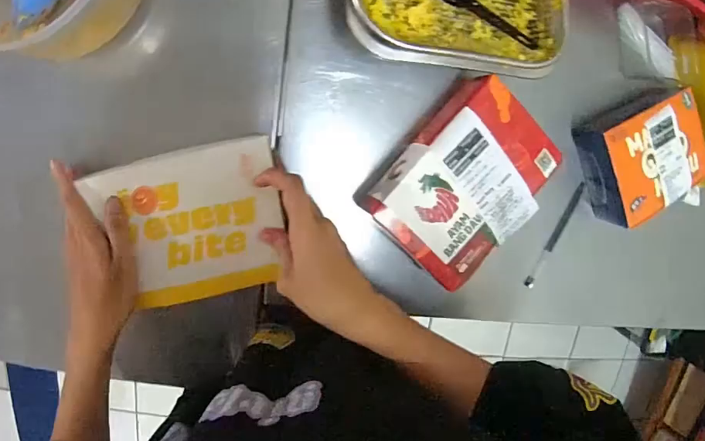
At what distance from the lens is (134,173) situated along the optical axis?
0.363 m

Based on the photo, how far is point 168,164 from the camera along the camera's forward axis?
0.369 metres

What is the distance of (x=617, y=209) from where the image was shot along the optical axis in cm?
47.2

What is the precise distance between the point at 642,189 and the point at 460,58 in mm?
252

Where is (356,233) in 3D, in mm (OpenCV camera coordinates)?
(4, 13, 472)

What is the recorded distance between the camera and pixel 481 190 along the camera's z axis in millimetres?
416

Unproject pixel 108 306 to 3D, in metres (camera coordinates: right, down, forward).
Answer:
(-0.190, 0.066, 0.334)

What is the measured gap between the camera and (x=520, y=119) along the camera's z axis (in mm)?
418

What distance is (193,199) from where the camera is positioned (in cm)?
37.3

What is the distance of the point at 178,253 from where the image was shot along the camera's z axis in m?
0.373

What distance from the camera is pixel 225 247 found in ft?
1.262

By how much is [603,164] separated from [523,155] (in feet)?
0.407

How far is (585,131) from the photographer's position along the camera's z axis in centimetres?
48.4

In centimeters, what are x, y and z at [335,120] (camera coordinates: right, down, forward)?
(-1.4, -9.6, 45.1)
